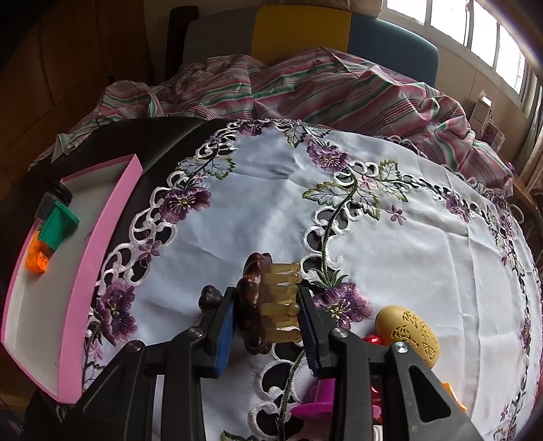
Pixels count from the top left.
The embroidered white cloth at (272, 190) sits 9.0 inches from the camera.
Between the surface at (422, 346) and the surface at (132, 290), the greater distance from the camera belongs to the surface at (132, 290).
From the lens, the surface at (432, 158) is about 11.8 inches away.
